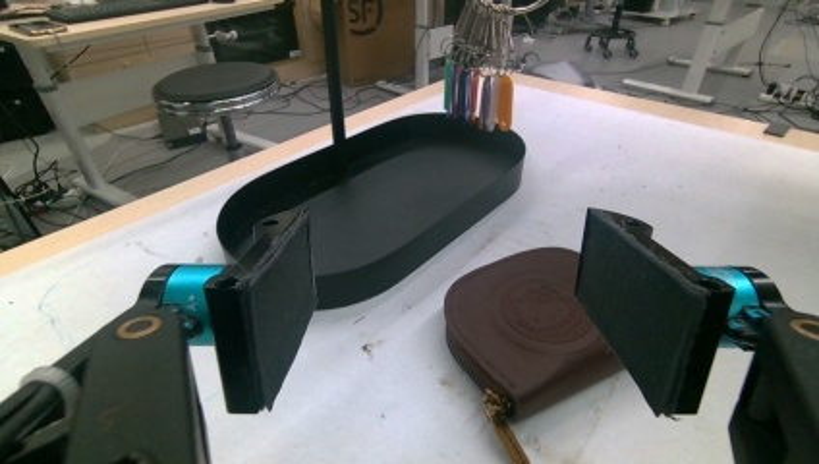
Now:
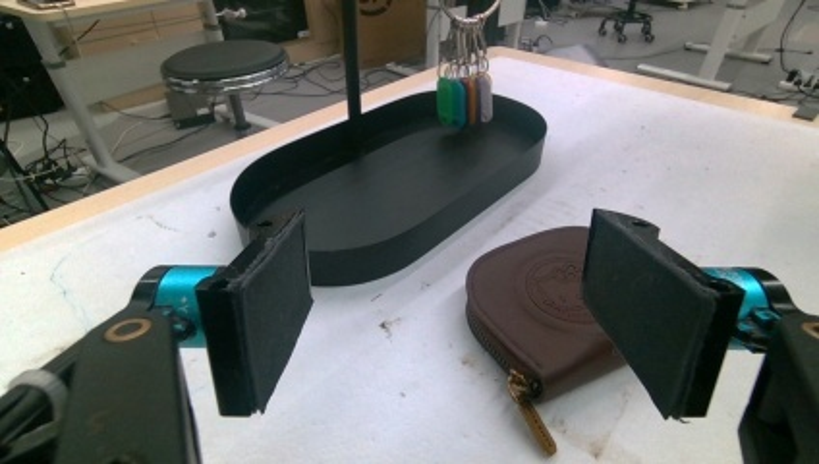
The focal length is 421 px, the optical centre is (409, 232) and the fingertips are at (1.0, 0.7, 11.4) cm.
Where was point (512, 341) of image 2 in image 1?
[487, 362]
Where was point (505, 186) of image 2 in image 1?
[486, 207]
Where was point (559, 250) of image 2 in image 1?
[534, 271]
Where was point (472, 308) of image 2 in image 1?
[450, 329]
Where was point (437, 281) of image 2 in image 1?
[418, 303]
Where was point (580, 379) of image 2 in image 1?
[552, 399]
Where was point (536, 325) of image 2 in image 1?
[510, 346]
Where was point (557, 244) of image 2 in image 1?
[533, 265]
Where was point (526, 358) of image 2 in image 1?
[500, 378]
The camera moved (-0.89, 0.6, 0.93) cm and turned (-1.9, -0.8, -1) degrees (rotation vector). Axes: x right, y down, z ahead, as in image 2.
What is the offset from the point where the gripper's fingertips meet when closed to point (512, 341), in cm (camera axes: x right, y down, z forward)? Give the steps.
Same point in image 1: (487, 362)
Lens distortion: small
Corrected for the turn = (487, 362) rotated by (1.9, 0.8, 1) degrees = (490, 349)
Shift in x = 490 - 512 = -22 px
Pixels from centre = 490 - 409 = 81 px
Depth = (focal length · move right - pixels from centre · move ahead) / shift = (421 · (-0.89) - 81 · 0.93) / (-22) = (-374.69 - 75.33) / (-22) = -450.02 / (-22) = 20.5 cm
Right of the camera = (x - centre x) · depth / focal length = (512 - 409) · 20.5 / 421 = 5.0 cm
Down from the camera = (y - centre y) · depth / focal length = (341 - 232) · 20.5 / 421 = 5.3 cm
From the fingertips = (right, down, depth) - fingertips = (5.0, 5.3, 20.5) - (1.0, 0.7, 11.4) = (4.0, 4.6, 9.1) cm
Would the fingertips close on that exact spot? no
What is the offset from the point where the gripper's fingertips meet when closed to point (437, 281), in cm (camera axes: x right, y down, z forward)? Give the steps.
Same point in image 1: (418, 303)
Lens distortion: small
Corrected for the turn = (418, 303) rotated by (1.9, 0.8, 1) degrees = (423, 289)
Shift in x = 423 - 437 = -14 px
Pixels from centre = 423 - 409 = 14 px
Depth = (focal length · move right - pixels from centre · move ahead) / shift = (421 · (-0.89) - 14 · 0.93) / (-14) = (-374.69 - 13.02) / (-14) = -387.71 / (-14) = 27.7 cm
Right of the camera = (x - centre x) · depth / focal length = (437 - 409) · 27.7 / 421 = 1.8 cm
Down from the camera = (y - centre y) · depth / focal length = (281 - 232) · 27.7 / 421 = 3.2 cm
From the fingertips = (right, down, depth) - fingertips = (1.8, 3.2, 27.7) - (1.0, 0.7, 11.4) = (0.8, 2.5, 16.3) cm
Would the fingertips close on that exact spot? no
